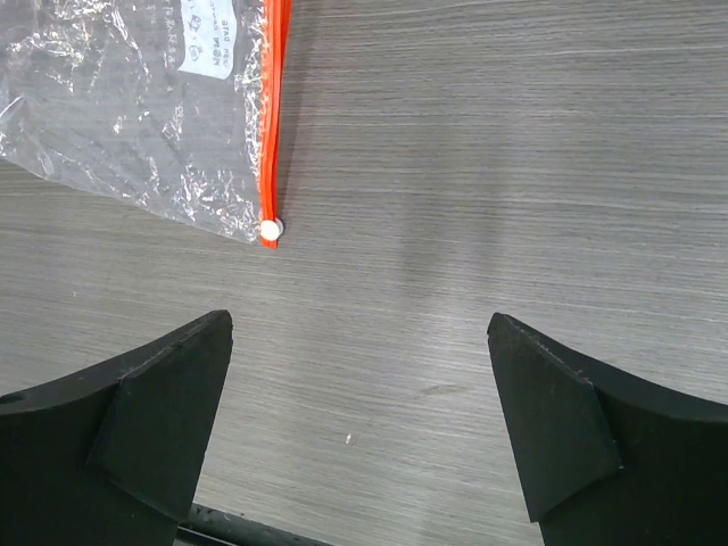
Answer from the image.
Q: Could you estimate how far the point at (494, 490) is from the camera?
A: around 0.316 metres
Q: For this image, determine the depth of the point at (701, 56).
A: around 0.250 metres
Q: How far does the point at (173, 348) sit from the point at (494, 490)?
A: around 0.285 metres
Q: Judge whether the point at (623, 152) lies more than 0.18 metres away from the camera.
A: yes
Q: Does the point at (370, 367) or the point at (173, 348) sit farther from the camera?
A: the point at (370, 367)
